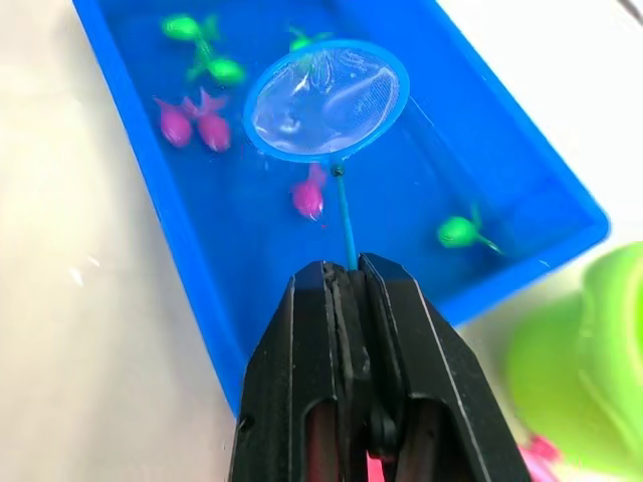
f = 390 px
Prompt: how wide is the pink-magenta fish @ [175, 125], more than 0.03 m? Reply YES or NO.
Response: NO

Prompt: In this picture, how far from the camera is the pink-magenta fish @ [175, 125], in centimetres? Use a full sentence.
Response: Seen from the camera, the pink-magenta fish @ [175, 125] lies at a depth of 22.4 cm.

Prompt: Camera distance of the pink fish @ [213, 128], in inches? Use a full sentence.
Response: The range from the camera to the pink fish @ [213, 128] is 8.9 in.

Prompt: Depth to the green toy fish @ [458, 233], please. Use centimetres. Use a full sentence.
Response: Measured from the camera, the green toy fish @ [458, 233] is 22.6 cm away.

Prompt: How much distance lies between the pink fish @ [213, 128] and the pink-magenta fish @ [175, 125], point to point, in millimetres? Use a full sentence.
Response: The distance separating the pink fish @ [213, 128] and the pink-magenta fish @ [175, 125] is roughly 22 mm.

